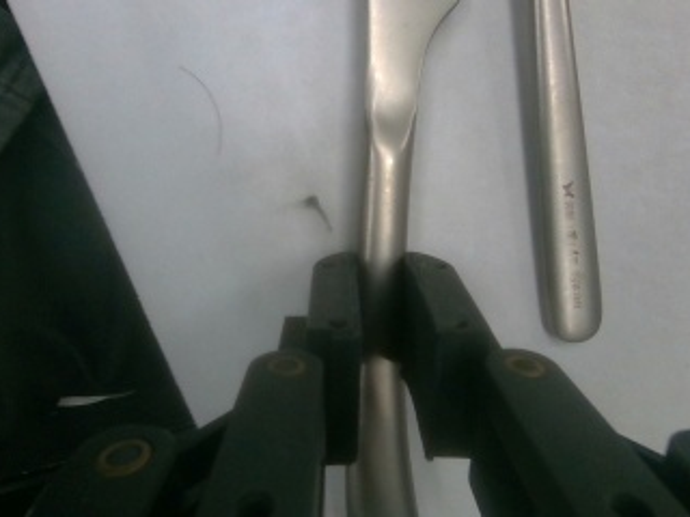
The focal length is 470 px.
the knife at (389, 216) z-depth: 9.1 cm
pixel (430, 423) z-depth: 7.3 cm
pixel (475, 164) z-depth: 11.1 cm
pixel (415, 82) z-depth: 9.7 cm
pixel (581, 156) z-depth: 11.1 cm
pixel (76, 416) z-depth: 16.9 cm
